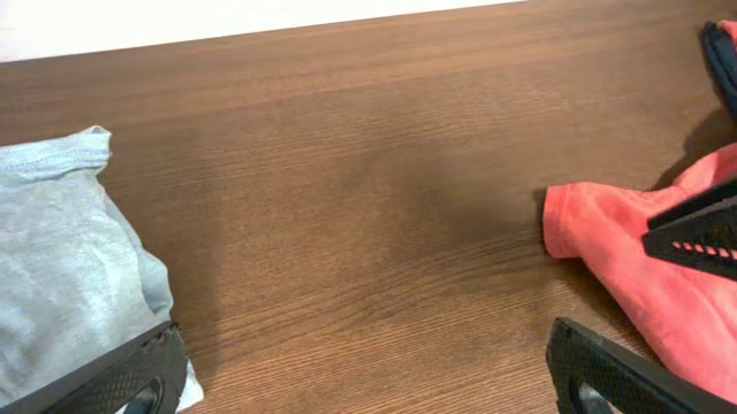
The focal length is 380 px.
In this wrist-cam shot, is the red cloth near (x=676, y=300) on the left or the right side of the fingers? Right
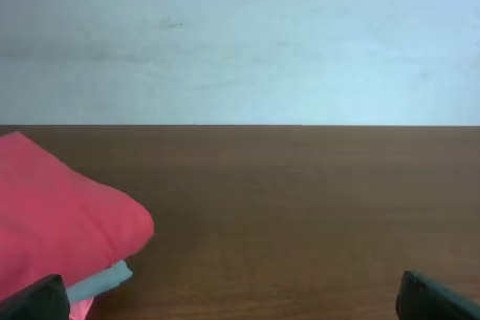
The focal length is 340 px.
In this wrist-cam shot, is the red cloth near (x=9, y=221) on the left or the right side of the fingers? Left
